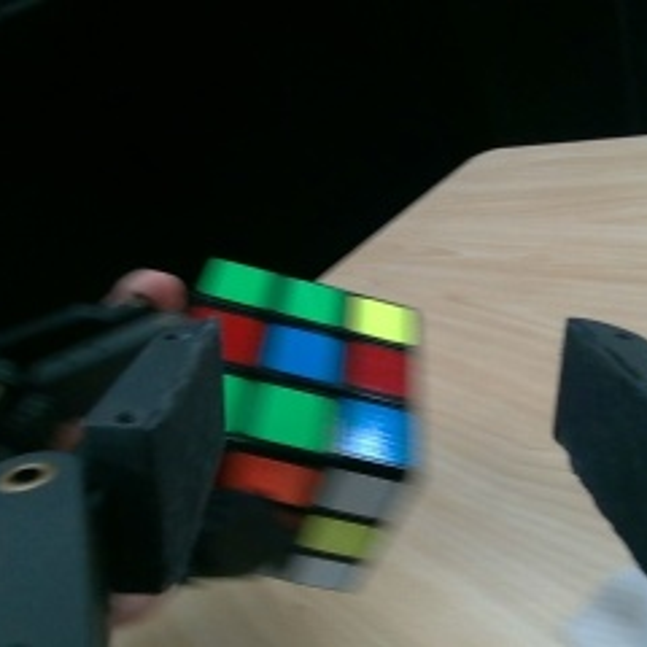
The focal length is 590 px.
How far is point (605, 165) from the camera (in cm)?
49.5
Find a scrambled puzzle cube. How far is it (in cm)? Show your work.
Location: (319, 343)
Opposite edges: (300, 580), (306, 280)
Apparent size = sqrt((306 - 300)^2 + (580 - 280)^2) = 300 px
Physical size: about 7.4 cm
Distance from the camera = focal length * physical size / apparent size = 590 * 7.4 / 300 = 14.6 cm
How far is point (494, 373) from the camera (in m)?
0.342
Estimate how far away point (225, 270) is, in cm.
15.1
